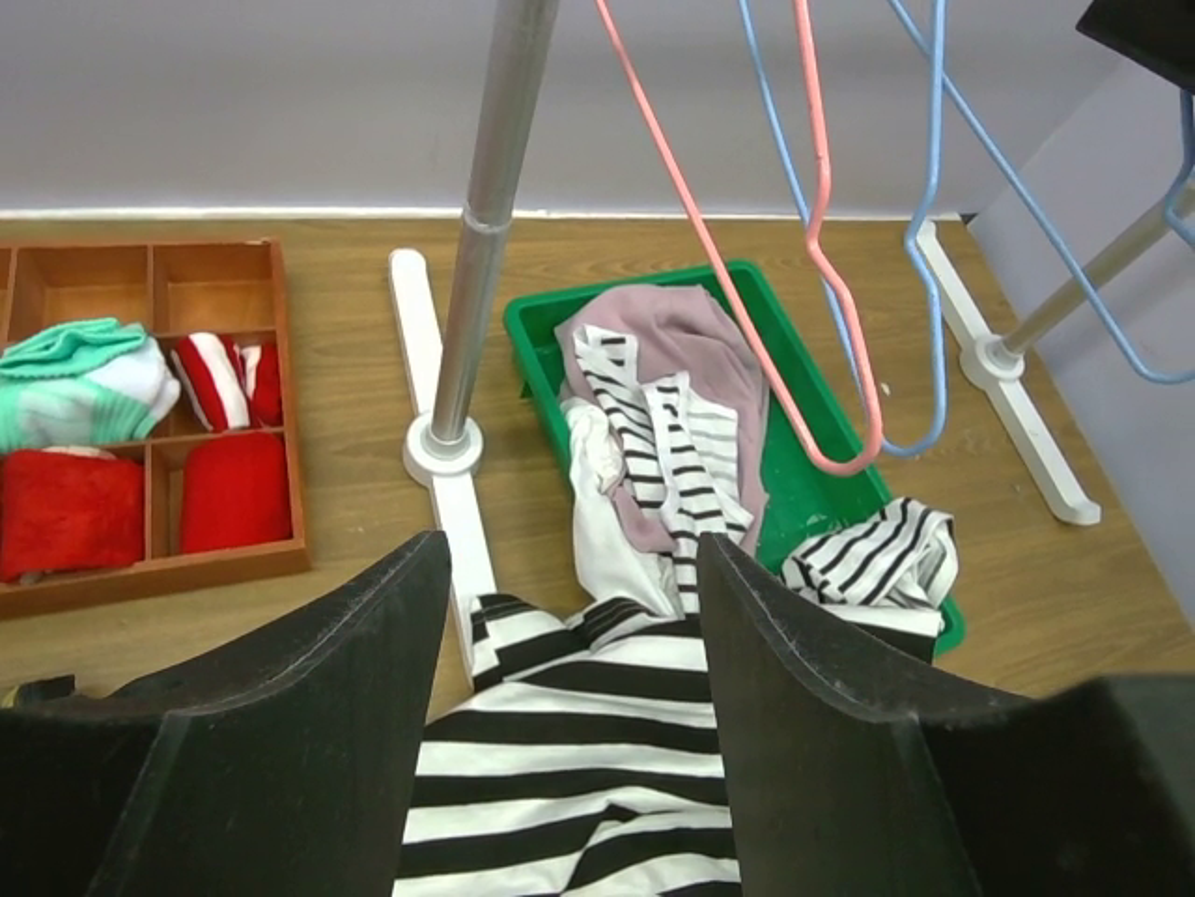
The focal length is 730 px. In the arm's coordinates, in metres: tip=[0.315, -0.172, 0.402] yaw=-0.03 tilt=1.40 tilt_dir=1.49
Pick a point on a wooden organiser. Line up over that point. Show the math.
Wooden organiser: at (290, 430)
Where the gripper would land: (443, 760)
Error right in the picture ≈ -0.124 m
Error up in the picture ≈ 0.206 m
Picture right, in the arm's axes = (cos(yaw), sin(yaw)) = (cos(-0.03), sin(-0.03)) = (1.000, -0.030)
Picture up, in the arm's axes = (-sin(yaw), cos(yaw)) = (0.030, 1.000)
Move = error right × picture right + error up × picture up = -0.124 × (1.000, -0.030) + 0.206 × (0.030, 1.000) = (-0.118, 0.210) m
New position = tip + move = (0.315, -0.172) + (-0.118, 0.210) = (0.197, 0.038) m
Distance to move = √((-0.118)² + 0.210²) = 0.241 m
Lined up to begin with (within 0.02 m)? 0.241 ≥ 0.02, so no
